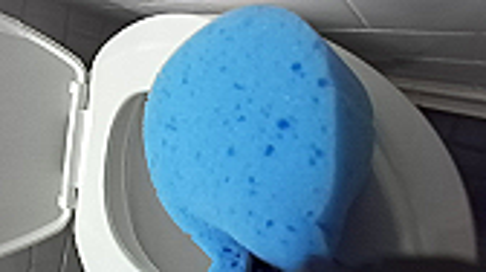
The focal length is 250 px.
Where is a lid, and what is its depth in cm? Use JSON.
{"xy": [41, 73], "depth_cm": 37.9}
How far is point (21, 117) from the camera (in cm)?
38.1
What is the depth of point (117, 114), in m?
0.361
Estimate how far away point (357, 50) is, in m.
0.299
